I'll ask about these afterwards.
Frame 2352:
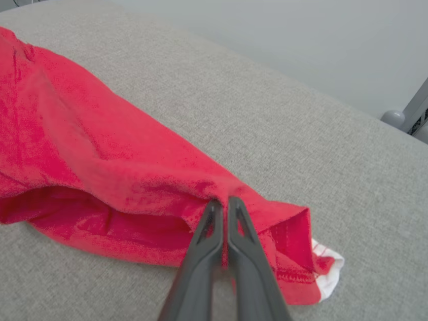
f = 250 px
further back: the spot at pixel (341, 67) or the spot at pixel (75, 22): spot at pixel (341, 67)
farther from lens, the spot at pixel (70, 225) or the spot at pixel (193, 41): spot at pixel (193, 41)
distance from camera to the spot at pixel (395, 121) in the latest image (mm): 476
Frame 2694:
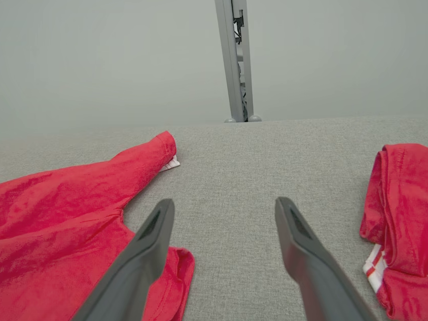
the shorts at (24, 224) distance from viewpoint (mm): 263
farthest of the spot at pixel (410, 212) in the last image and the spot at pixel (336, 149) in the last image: spot at pixel (336, 149) in the last image
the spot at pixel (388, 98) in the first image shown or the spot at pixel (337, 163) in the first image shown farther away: spot at pixel (388, 98) in the first image shown
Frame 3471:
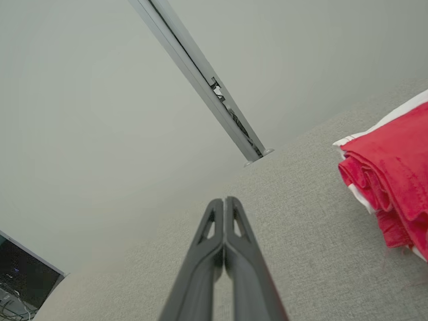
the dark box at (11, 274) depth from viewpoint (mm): 1296
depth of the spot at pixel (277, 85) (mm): 673
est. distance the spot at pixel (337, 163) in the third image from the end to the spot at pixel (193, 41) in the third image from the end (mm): 252
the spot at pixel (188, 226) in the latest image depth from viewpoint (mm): 416
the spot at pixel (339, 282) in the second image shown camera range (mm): 64
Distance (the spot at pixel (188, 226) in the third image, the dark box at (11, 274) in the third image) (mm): 1462
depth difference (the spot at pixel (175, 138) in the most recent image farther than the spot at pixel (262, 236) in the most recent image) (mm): 475
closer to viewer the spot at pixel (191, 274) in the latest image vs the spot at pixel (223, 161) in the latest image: spot at pixel (191, 274) in the latest image
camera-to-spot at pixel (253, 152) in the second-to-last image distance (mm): 344
